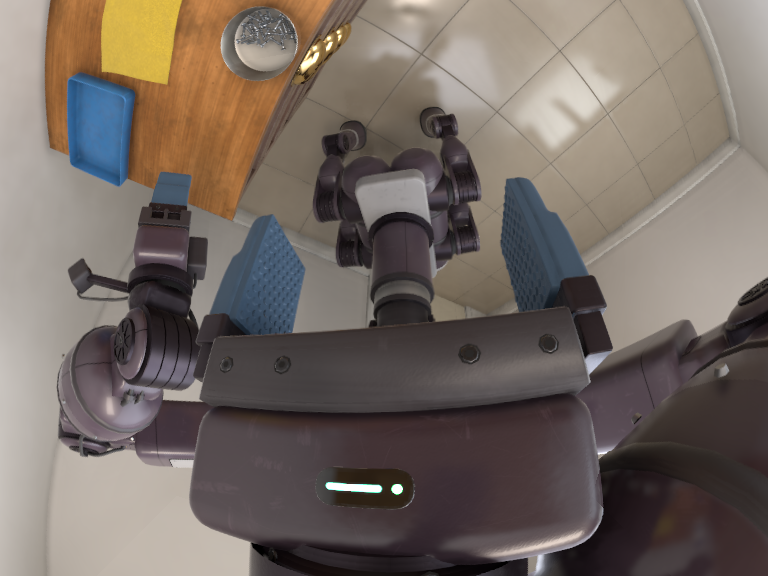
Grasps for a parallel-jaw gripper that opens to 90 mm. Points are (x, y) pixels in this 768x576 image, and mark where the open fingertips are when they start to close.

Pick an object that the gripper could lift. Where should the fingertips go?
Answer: [[111, 97], [123, 72]]

